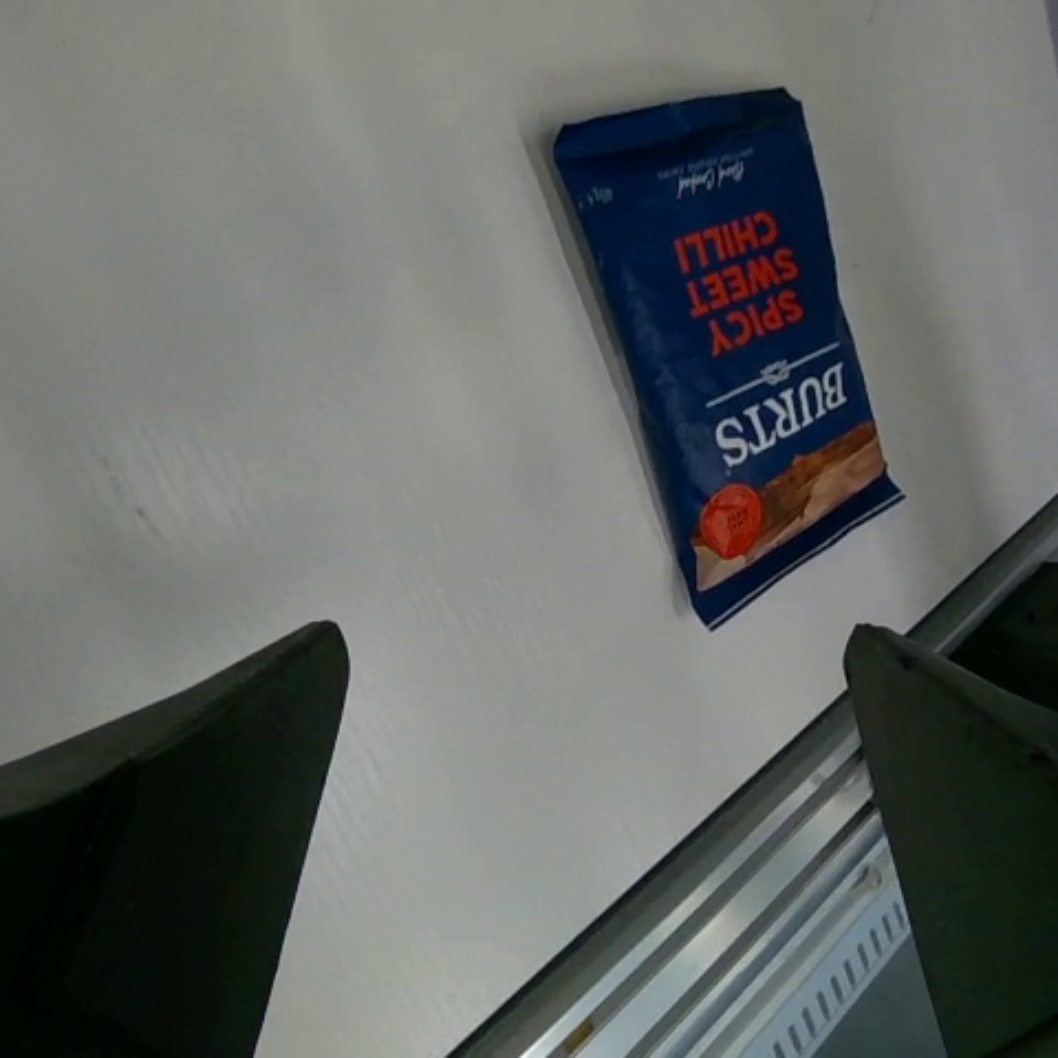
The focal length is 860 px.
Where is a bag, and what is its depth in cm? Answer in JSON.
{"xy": [699, 199], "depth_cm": 32.9}
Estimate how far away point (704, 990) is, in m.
0.374
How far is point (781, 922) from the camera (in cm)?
40.1
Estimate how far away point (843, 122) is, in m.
0.407
